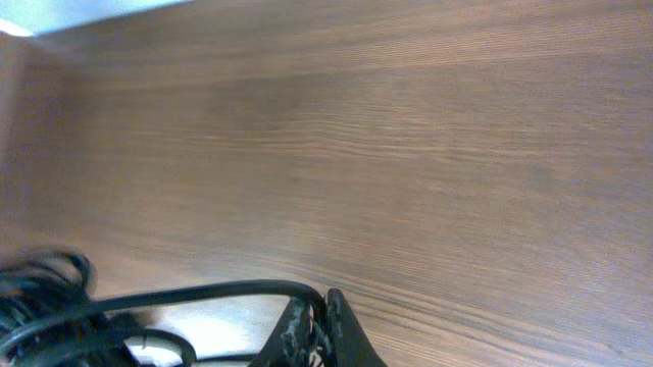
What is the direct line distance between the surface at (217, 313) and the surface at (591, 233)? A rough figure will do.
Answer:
0.41 m
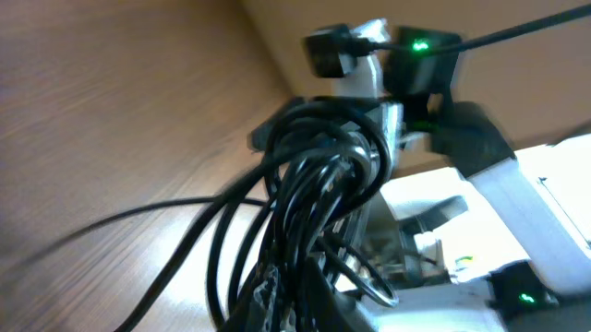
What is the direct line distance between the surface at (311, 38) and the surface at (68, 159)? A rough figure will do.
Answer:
0.31 m
